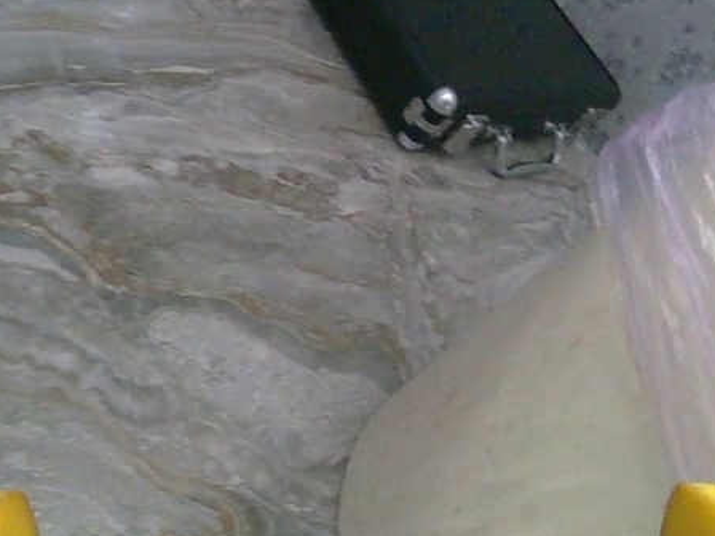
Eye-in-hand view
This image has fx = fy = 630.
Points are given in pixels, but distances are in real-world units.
Measure how far the spot at (498, 8) and the spot at (484, 519) are from each other. Around 517 millimetres.
Need depth of the spot at (513, 383) from the camera. Around 244 millimetres.
Tell me the distance from the viewpoint to the spot at (307, 506). Around 327 millimetres.
Measure how far the spot at (307, 506) and the spot at (10, 297) are from each other. Around 185 millimetres.
Depth reading at the spot at (498, 8)? Around 617 millimetres.
The spot at (402, 114) and the spot at (10, 297): which of them is farther from the lens? The spot at (402, 114).
